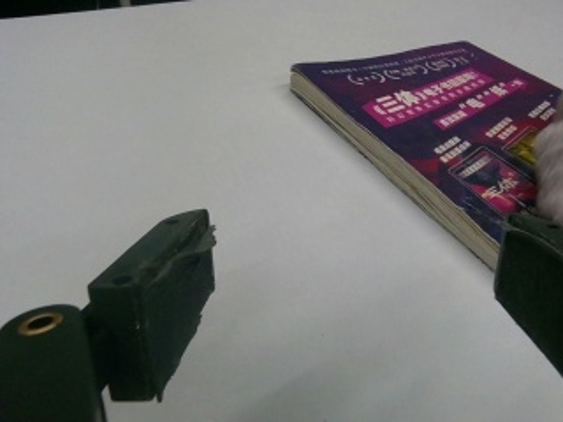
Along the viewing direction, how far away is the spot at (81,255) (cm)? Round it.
Depth: 17 centimeters.
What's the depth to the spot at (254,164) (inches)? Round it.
8 inches, roughly.
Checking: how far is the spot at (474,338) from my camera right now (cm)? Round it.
I'd say 14 centimeters.
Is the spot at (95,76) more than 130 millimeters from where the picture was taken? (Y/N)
Y
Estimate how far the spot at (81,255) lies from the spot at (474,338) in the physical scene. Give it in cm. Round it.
Looks like 16 centimeters.
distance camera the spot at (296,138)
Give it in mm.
Roughly 228 millimeters.
